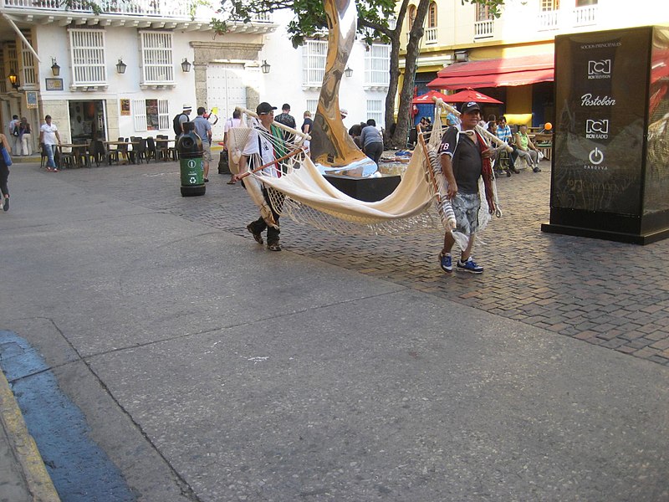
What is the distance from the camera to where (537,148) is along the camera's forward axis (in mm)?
19125

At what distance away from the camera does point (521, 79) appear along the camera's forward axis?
25469mm

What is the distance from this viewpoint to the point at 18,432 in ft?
11.4

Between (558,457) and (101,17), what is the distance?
24789 mm

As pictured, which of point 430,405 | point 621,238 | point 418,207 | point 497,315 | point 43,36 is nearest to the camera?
point 430,405

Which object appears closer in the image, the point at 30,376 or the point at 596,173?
the point at 30,376

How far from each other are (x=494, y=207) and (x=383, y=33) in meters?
14.5

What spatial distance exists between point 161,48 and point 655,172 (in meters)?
22.1

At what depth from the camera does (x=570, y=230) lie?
848 cm

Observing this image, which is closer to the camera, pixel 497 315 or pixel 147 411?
pixel 147 411

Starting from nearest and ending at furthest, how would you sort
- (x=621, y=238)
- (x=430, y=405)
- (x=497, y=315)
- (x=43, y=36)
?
(x=430, y=405)
(x=497, y=315)
(x=621, y=238)
(x=43, y=36)

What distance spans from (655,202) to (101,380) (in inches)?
254

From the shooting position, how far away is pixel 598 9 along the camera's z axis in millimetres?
25734

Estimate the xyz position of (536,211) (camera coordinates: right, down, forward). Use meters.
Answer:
(3.06, -0.60, 10.70)

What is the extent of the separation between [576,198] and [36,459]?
6919 millimetres

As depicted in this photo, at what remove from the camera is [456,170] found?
663 cm

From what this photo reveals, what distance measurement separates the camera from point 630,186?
7938mm

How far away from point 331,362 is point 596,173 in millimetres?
5051

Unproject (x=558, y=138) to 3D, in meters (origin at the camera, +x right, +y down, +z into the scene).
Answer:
(2.71, -1.36, 8.54)

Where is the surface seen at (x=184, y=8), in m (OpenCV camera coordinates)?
(-5.66, -9.12, 26.58)

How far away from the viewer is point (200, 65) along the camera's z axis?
27516 mm

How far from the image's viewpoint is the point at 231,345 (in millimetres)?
4957
